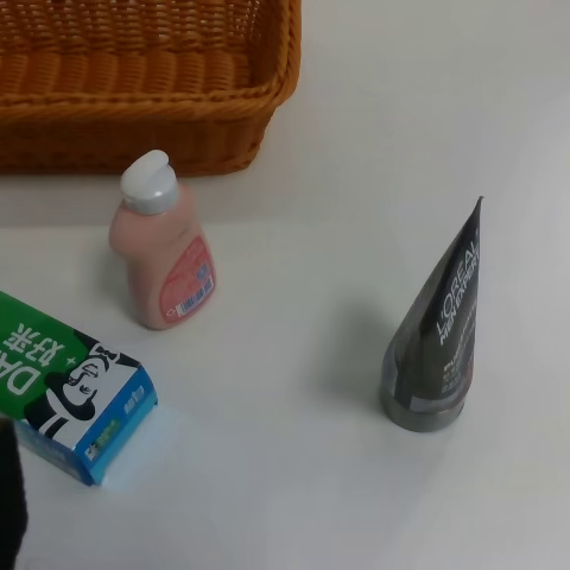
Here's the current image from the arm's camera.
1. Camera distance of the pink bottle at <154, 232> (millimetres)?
Maybe 376 mm.
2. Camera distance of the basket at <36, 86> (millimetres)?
Maybe 562 mm.
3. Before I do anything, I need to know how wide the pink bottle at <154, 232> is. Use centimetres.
Maybe 4.8 cm.
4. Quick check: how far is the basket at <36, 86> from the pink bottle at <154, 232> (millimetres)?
Around 260 mm, point to point.
